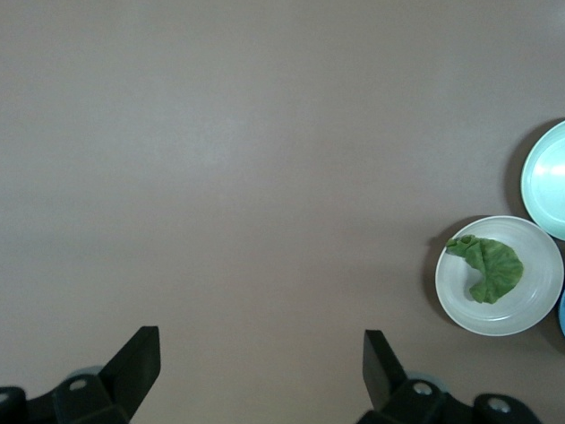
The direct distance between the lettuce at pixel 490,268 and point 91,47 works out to 76 cm.
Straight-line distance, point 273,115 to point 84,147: 34 cm.
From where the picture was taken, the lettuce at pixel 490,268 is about 55 cm away.
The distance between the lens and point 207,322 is 62 cm.
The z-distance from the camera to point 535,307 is 55 cm.
